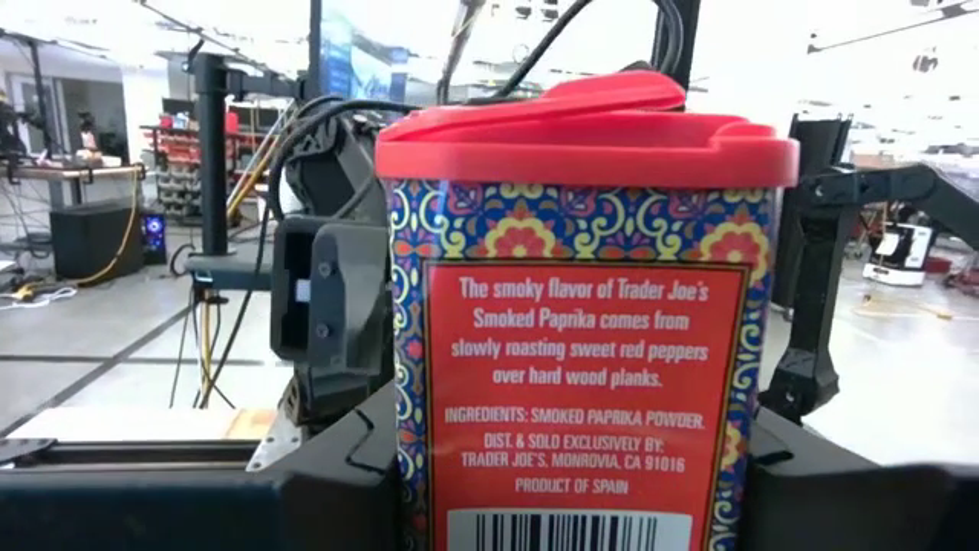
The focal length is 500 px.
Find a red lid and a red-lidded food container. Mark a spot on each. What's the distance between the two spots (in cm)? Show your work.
Red lid: pixel (583, 136), depth ~ 5.1 cm
Red-lidded food container: pixel (583, 201), depth ~ 5.0 cm
Difference in the image plane ~ 0.7 cm
Depth difference = 5.1 - 5.0 = 0.1 cm
Straight-line distance = sqrt(difference in the image plane**2 + depth difference**2) = sqrt(0.7**2 + 0.1**2) = 0.7 cm
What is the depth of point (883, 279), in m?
5.473
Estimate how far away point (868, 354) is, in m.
3.487
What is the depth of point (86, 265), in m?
3.889
